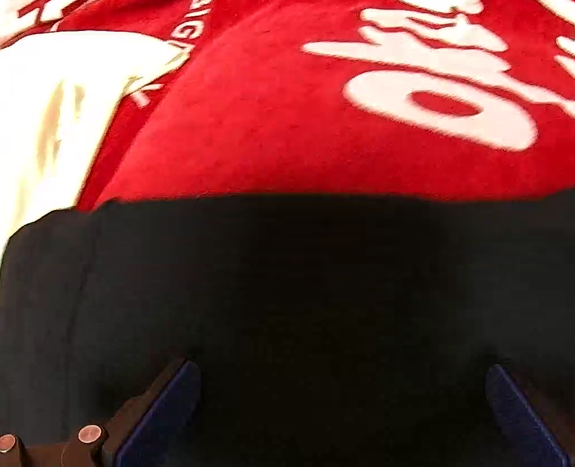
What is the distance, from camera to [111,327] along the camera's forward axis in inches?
4.50

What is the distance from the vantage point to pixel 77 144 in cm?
22.5

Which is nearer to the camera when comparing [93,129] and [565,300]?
[565,300]

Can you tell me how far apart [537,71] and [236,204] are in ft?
0.872

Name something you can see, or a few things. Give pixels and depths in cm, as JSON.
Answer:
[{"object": "black pants", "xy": [339, 305], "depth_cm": 10.8}, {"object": "red blanket", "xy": [260, 113], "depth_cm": 20.0}]

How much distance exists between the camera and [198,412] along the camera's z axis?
101 mm

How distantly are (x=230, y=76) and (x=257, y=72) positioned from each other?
22 mm

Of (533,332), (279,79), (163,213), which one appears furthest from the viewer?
(279,79)

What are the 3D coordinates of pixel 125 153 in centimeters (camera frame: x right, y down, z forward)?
(-12.0, -6.0, 23.3)

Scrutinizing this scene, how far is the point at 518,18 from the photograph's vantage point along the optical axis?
248 mm

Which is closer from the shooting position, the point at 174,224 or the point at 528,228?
the point at 528,228

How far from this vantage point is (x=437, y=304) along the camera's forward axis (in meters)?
0.102

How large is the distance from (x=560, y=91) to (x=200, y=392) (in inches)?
12.02

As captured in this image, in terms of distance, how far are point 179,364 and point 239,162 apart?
0.113 m

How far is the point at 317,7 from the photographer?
0.285 metres

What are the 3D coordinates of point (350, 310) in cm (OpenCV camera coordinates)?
(1.9, 2.4, 10.6)

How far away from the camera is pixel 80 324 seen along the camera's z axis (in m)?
0.116

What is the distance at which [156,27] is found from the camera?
324 mm
